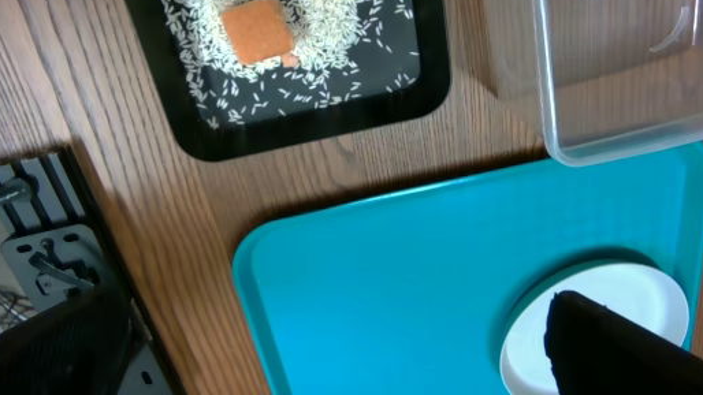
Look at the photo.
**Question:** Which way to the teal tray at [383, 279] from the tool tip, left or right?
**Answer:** right

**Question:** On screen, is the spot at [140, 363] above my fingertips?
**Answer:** no

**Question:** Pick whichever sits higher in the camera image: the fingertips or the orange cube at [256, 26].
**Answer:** the orange cube at [256, 26]

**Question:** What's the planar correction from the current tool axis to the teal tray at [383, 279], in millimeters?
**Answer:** right: 40 millimetres; down: 203 millimetres

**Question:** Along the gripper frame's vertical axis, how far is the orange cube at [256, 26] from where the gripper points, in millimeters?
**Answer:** up: 19 millimetres

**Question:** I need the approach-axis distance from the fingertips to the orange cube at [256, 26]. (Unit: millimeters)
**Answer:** approximately 216 millimetres

